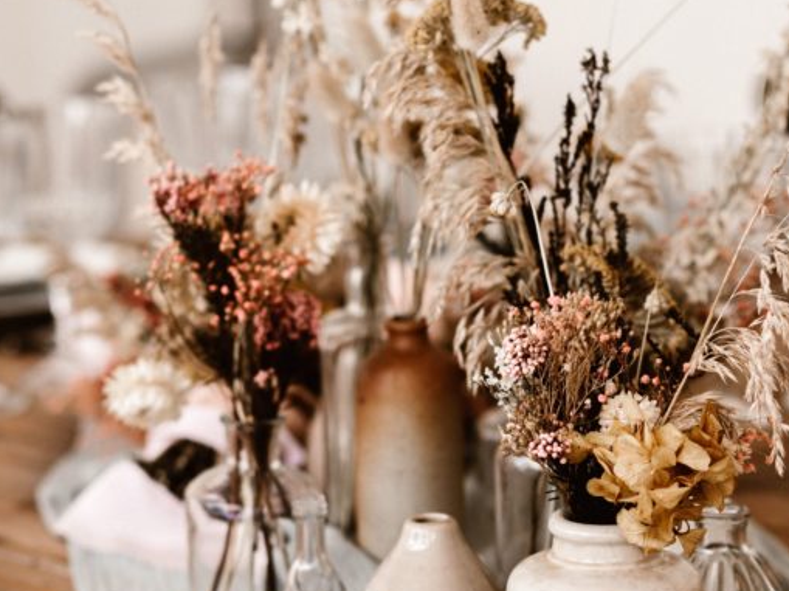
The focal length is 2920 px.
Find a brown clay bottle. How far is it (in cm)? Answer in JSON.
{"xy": [408, 435], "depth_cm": 149.1}
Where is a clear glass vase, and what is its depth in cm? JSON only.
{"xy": [241, 532], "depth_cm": 146.1}
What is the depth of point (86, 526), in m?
1.59
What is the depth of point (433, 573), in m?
1.34
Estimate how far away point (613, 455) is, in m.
1.27
